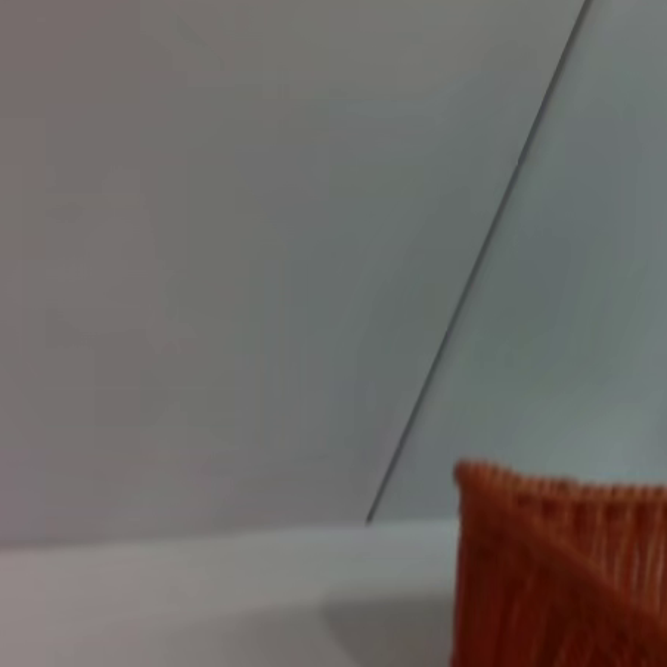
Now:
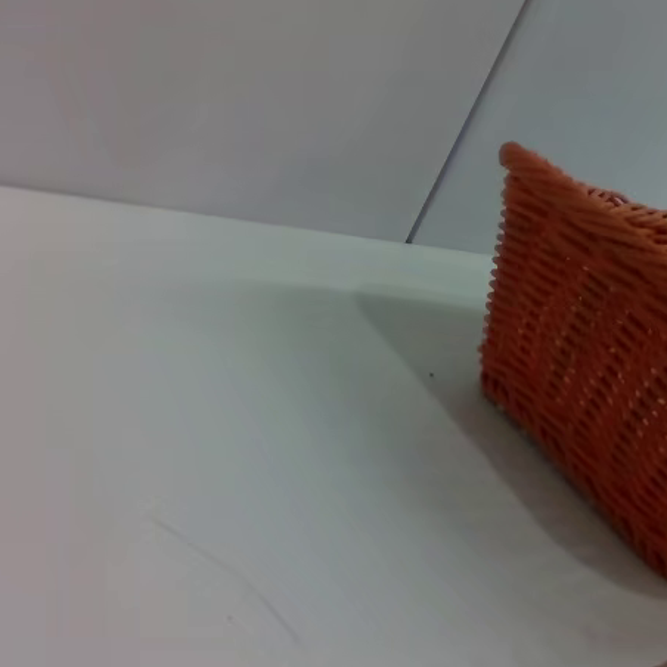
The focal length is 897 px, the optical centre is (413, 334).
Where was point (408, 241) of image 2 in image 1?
[369, 517]
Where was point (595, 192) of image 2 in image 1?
[545, 485]
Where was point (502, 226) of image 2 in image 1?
[462, 543]
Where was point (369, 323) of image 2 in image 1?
[338, 638]
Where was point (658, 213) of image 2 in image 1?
[607, 490]
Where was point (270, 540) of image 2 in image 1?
out of view
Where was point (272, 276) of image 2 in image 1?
[238, 600]
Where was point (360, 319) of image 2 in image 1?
[329, 635]
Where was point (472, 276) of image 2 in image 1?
[436, 549]
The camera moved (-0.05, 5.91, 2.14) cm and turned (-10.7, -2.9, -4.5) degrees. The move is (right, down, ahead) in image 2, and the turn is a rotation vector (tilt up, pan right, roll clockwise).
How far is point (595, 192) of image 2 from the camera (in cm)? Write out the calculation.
Same point in image 1: (545, 485)
Lens distortion: small
Without the rotation = (545, 485) rotated by (10.7, 2.9, 4.5) degrees = (584, 328)
Shift in y = 328 - 192 = 136 px
Pixels from centre = 328 - 334 = -6 px
Depth = (focal length · move down - pixels from centre · move ahead) / shift = (897 · 5.91 - (-6) · 2.14) / 136 = (5301.27 - (-12.84)) / 136 = 5314.11 / 136 = 39.1 cm
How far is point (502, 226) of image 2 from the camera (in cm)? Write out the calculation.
Same point in image 1: (462, 543)
Lens distortion: small
Without the rotation = (462, 543) rotated by (10.7, 2.9, 4.5) degrees = (496, 377)
Shift in y = 377 - 226 = 151 px
Pixels from centre = 377 - 334 = 43 px
Depth = (focal length · move down - pixels from centre · move ahead) / shift = (897 · 5.91 - 43 · 2.14) / 151 = (5301.27 - 92.02) / 151 = 5209.25 / 151 = 34.5 cm
